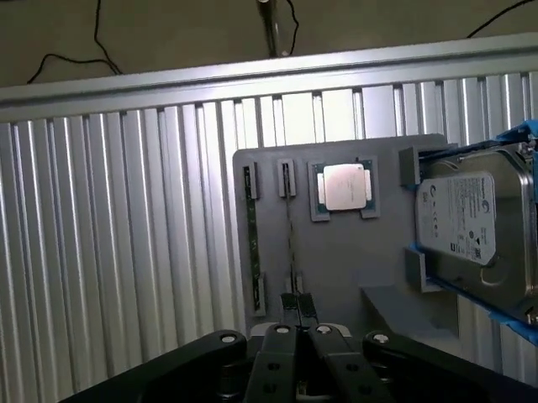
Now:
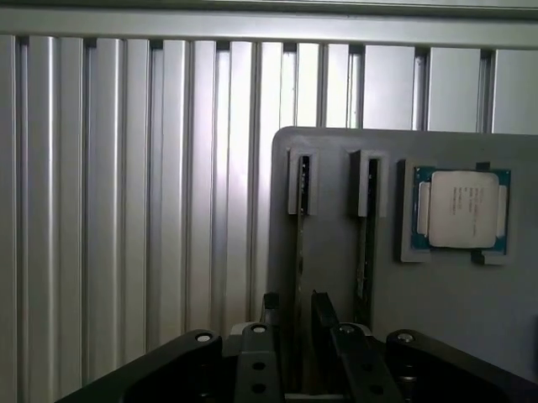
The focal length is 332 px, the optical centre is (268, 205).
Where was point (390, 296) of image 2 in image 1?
[312, 243]
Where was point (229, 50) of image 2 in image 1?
[202, 109]
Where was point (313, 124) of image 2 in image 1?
[256, 147]
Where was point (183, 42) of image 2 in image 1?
[175, 107]
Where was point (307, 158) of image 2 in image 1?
[248, 167]
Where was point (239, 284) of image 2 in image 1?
[223, 245]
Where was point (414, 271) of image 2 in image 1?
[325, 227]
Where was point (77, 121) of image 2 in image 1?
[121, 161]
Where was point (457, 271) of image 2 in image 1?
[351, 224]
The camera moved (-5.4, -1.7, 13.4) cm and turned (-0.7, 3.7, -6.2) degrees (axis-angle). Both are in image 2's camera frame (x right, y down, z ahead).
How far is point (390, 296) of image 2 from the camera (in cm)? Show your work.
Match in image 1: (312, 243)
Lens distortion: small
With the camera's turn undone = (312, 243) rotated by (0.7, -3.7, 6.2) degrees = (286, 242)
Disparity in x = 286 − 390 = -104 px
Pixels from centre = 286 − 268 = 18 px
Depth = (focal length × move right − pixels from centre × move ahead) / disparity = (332 × (-5.4) − 18 × 13.4) / (-104) = (-1792.8 − 241.2) / (-104) = -2034 / (-104) = 19.6 cm
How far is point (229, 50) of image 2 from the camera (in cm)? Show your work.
Match in image 1: (202, 109)
Lens distortion: small
With the camera's turn undone = (202, 109) rotated by (0.7, -3.7, 6.2) degrees = (190, 95)
Disparity in y = 95 − 50 = 45 px
Pixels from centre = 95 − 205 = -110 px
Depth = (focal length × move down − pixels from centre × move ahead) / disparity = (332 × (-1.7) − (-110) × 13.4) / 45 = (-564.4 − (-1474)) / 45 = 909.6 / 45 = 20.2 cm
